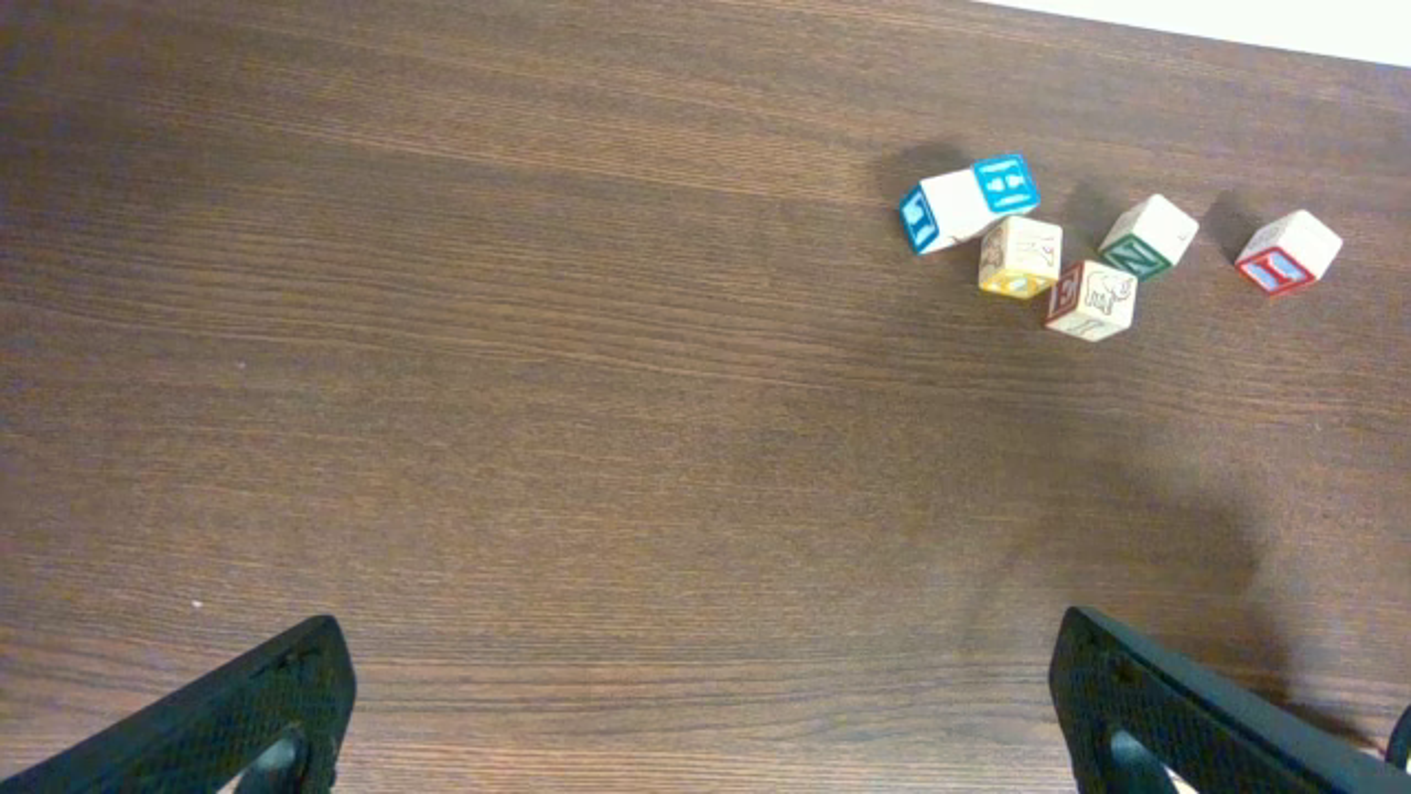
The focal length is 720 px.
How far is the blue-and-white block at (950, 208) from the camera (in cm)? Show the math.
Real size: about 7.0 cm
Edge pixels: (905, 223), (1033, 181)
Size in the image = sqrt((1033 - 905)^2 + (223 - 181)^2) = 135 px
Depth = focal length * real size / size in the image = 720 * 7.0 / 135 = 37.3 cm
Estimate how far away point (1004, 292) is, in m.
0.40
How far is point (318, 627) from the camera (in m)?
0.09
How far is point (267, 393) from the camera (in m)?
0.33
